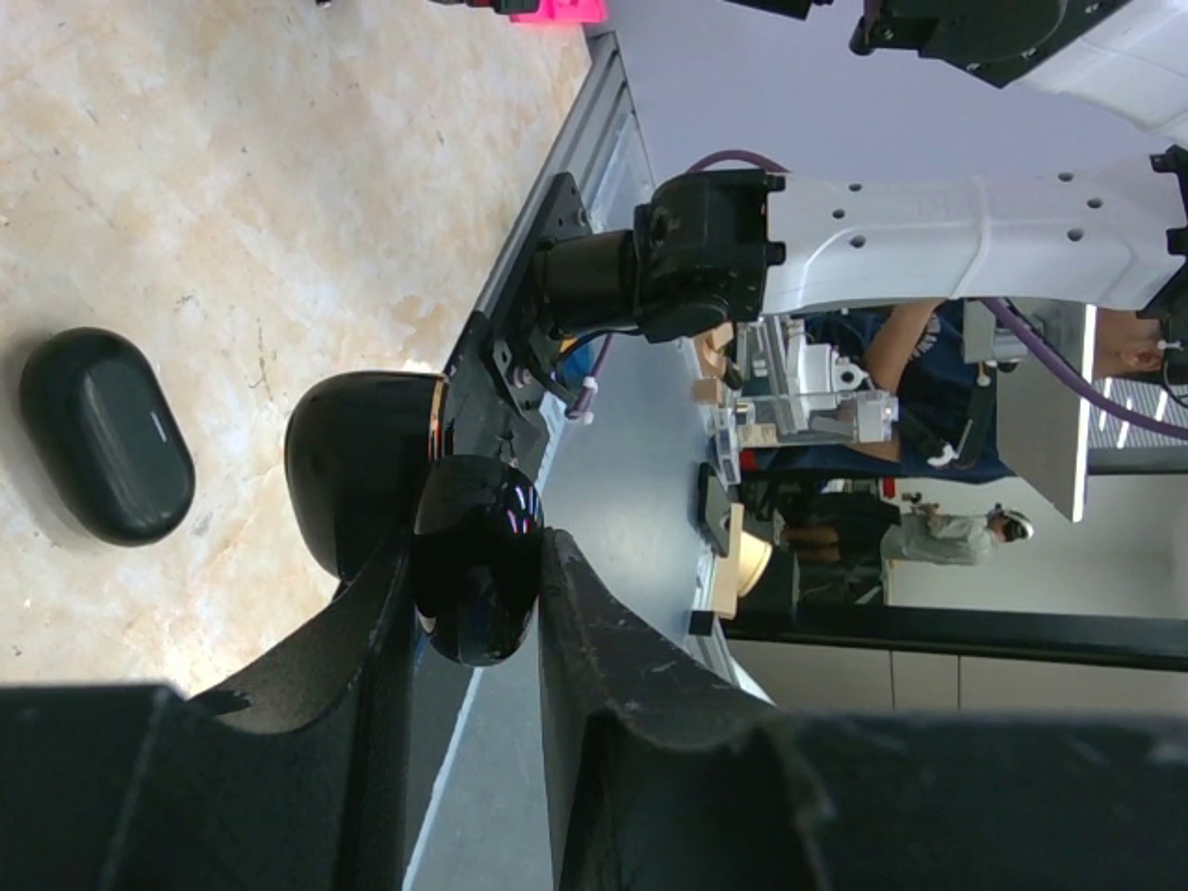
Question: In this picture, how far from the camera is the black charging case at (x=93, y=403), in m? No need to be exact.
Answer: 0.22

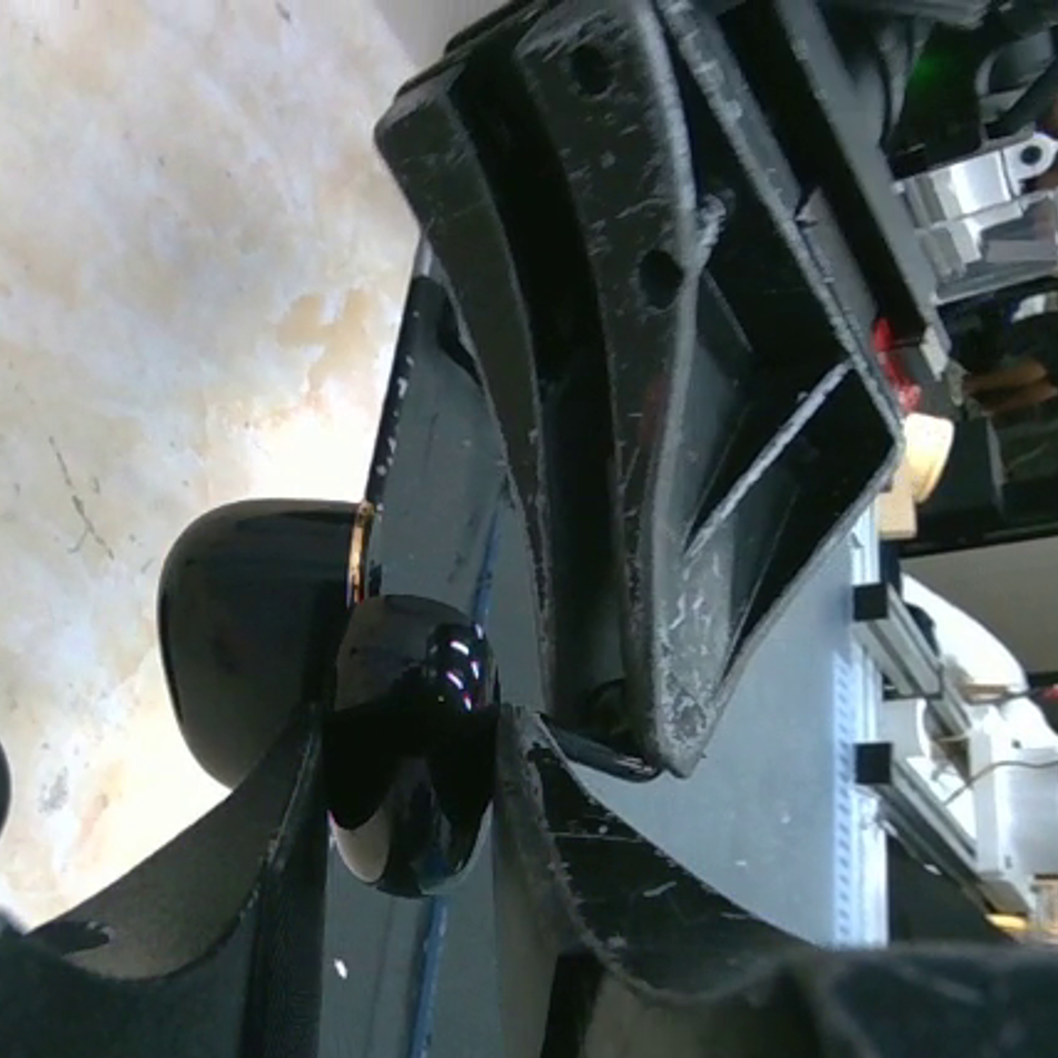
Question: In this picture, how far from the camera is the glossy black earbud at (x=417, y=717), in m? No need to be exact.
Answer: 0.13

